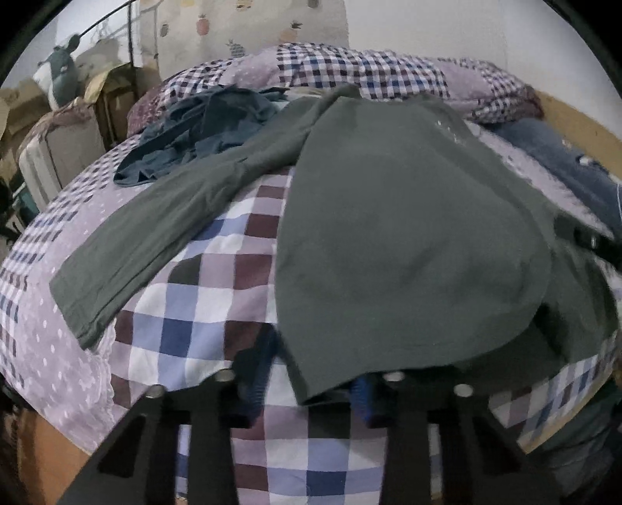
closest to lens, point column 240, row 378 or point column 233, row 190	Point column 240, row 378
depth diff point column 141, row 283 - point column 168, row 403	84 millimeters
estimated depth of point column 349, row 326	121 millimeters
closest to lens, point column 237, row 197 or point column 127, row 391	Point column 127, row 391
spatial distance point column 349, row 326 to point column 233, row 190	159 millimeters
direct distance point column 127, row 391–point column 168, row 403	95 millimeters
